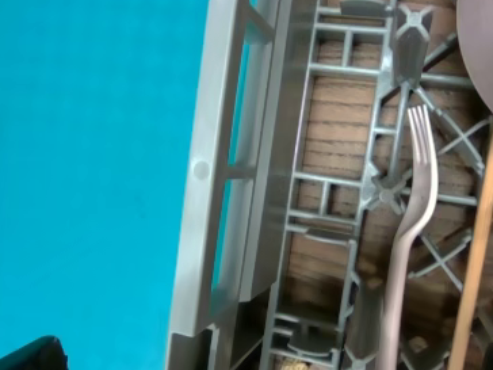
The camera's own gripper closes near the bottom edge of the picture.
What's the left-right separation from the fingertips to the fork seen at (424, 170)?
61 mm to the right

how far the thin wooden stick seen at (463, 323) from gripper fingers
124 mm

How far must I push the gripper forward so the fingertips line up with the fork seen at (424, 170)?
99 mm

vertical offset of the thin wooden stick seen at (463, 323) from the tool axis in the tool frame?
54 mm down

